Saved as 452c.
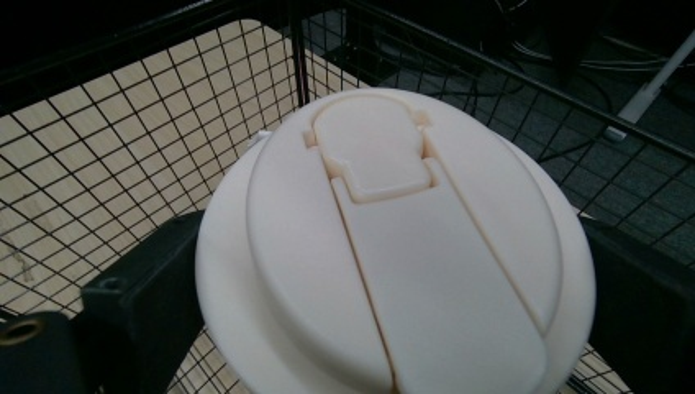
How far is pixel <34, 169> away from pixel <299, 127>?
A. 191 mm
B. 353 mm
B
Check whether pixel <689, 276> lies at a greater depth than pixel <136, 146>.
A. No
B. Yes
A
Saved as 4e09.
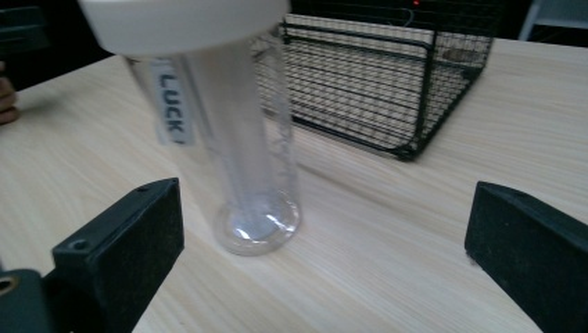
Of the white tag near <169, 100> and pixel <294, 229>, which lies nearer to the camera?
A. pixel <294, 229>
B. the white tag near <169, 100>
B
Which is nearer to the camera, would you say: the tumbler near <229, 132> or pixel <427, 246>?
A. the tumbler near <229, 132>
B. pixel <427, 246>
A
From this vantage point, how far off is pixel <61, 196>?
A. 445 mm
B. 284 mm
B
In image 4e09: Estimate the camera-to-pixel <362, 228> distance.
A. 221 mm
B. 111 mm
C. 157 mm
A
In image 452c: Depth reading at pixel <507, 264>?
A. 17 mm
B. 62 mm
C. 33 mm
B
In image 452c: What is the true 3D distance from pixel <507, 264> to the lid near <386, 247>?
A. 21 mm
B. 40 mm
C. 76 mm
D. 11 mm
A
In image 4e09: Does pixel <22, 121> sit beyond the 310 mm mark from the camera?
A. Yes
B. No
A
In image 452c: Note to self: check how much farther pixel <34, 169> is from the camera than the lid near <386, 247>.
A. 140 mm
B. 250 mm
B
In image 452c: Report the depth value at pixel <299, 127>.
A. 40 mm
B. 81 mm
B
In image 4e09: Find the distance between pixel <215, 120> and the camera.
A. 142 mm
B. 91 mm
A
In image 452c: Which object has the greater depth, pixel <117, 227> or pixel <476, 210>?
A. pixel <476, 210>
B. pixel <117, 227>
B
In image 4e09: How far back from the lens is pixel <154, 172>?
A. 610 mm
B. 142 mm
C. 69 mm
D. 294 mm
D
